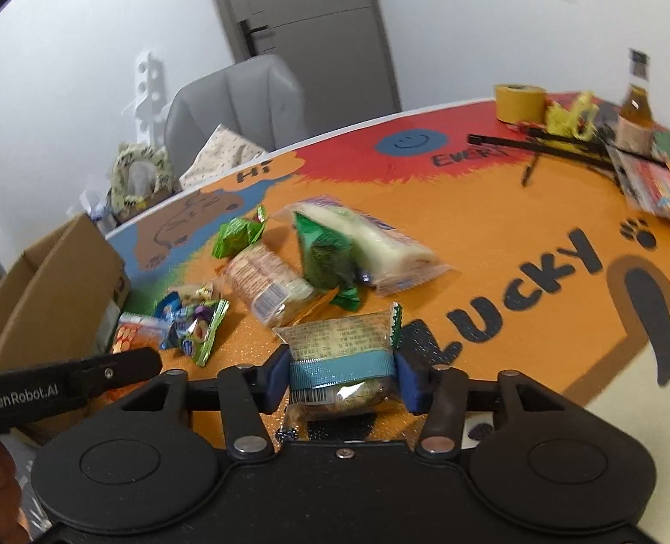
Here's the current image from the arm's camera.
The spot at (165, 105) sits 1431 mm from the camera.
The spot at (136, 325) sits 160 mm from the camera.
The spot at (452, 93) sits 1154 mm from the camera.
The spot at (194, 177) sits 868 mm from the camera.
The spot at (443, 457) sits 52 mm from the camera.
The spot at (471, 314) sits 175 mm from the camera.
